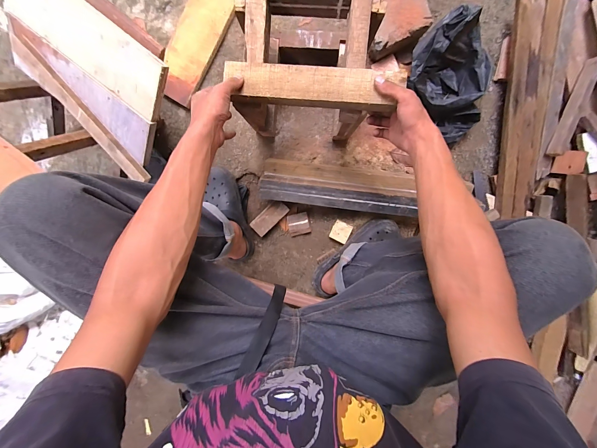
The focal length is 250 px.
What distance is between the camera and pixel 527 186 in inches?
25.59

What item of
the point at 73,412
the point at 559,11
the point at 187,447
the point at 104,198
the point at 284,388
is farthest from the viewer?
the point at 559,11

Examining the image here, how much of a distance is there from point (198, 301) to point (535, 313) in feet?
1.388

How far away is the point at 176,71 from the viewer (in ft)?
2.246

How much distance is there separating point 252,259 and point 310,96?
1.650 feet

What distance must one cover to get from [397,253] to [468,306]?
8.53 inches

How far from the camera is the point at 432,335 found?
0.338 meters

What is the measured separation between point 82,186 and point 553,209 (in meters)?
1.008

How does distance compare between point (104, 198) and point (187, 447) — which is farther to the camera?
point (104, 198)

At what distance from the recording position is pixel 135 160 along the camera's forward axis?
555mm

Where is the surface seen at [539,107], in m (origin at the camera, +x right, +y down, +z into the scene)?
(0.585, -0.284, 0.619)

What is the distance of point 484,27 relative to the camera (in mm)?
644

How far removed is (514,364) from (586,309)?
76.2cm

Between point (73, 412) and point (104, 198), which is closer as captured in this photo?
point (73, 412)

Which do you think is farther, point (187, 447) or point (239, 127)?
point (239, 127)

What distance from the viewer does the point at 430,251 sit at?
32.4cm

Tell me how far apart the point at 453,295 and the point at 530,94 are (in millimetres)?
636

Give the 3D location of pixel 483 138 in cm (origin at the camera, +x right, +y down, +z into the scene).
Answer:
(49.6, -22.9, 68.4)

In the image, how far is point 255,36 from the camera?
463 millimetres

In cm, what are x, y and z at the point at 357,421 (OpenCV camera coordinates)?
(5.9, 19.6, 25.4)

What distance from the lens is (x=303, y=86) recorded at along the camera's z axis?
43.2cm

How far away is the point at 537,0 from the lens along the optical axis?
0.579m

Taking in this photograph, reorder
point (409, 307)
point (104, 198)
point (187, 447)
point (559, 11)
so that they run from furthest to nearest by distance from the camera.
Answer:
point (559, 11) → point (409, 307) → point (104, 198) → point (187, 447)
